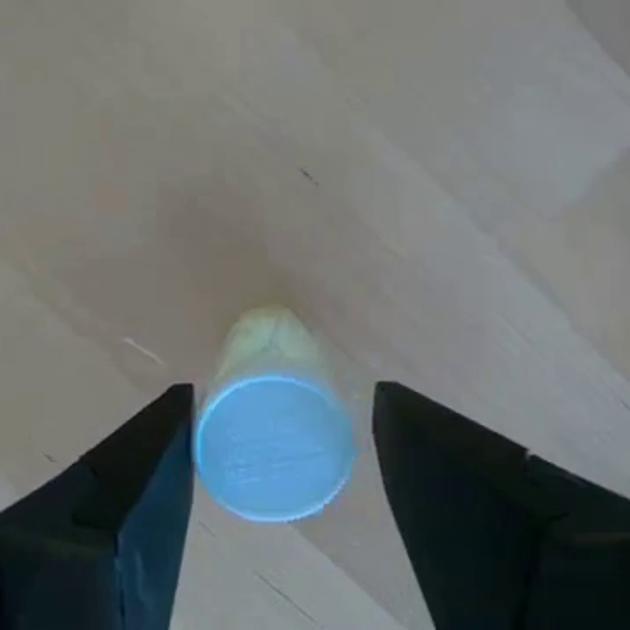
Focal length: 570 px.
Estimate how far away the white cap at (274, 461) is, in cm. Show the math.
Actual span ≈ 2.4 cm
Edges: (268, 375), (278, 518)
Apparent span = √((278 - 268)² + (518 - 375)²) = 143 px
Depth = focal length · actual span / apparent span = 570 · 2.4 / 143 = 9.6 cm
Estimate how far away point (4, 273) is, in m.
0.15
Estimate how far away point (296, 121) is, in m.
0.14
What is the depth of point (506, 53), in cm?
13.4
